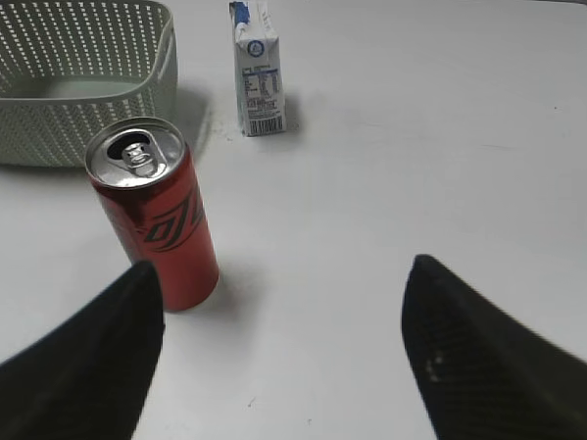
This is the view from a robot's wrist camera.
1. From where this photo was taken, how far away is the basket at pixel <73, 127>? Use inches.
15.1 inches
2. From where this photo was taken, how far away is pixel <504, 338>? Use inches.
3.3 inches
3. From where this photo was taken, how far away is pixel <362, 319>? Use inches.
13.9 inches
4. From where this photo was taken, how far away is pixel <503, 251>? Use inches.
15.4 inches
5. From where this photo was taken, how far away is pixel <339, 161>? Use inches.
18.1 inches
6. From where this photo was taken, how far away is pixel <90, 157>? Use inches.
10.5 inches
